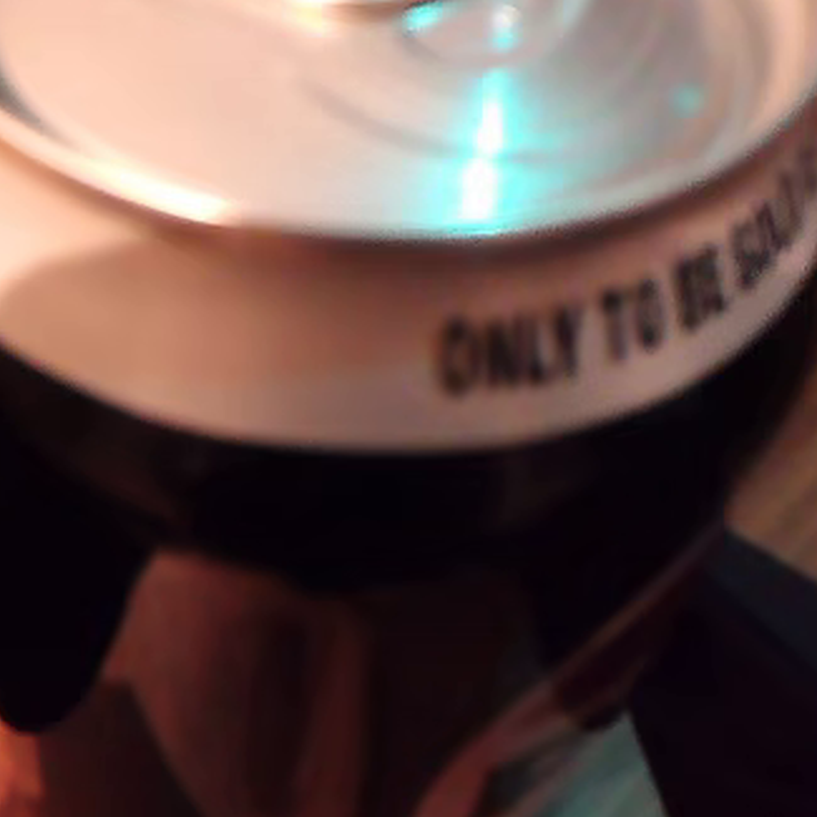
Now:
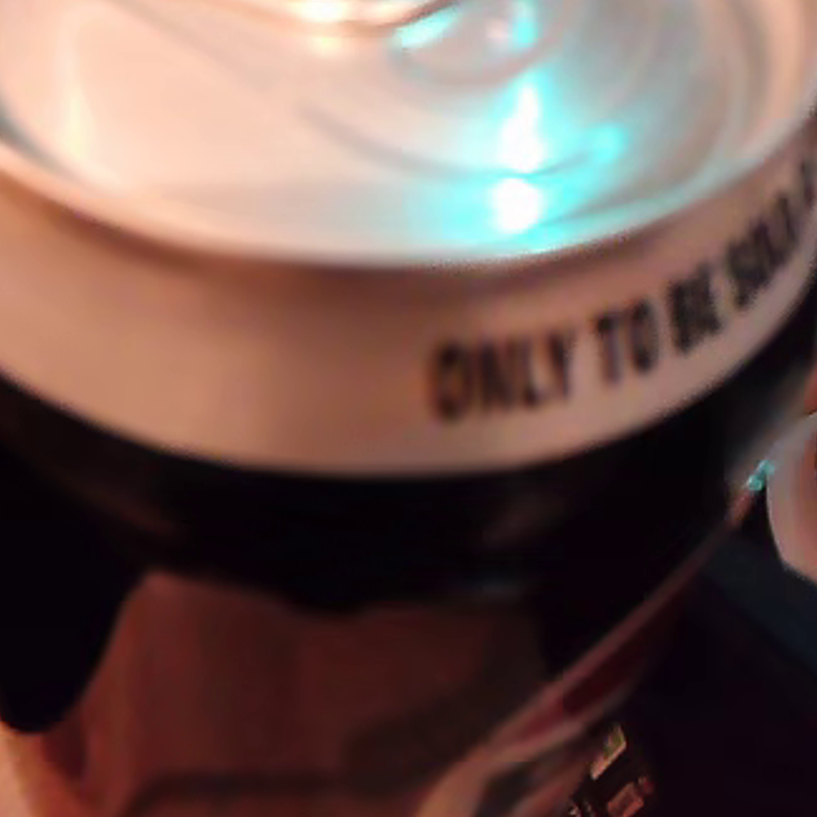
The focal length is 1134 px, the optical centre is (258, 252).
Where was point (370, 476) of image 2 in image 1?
moved
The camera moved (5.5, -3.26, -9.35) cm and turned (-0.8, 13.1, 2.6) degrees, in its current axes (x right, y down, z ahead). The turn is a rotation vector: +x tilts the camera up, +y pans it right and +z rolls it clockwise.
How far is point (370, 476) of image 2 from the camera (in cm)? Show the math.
Same point in image 1: it moved, so can't triangulate
Depth by eye ≈ 5.2 cm
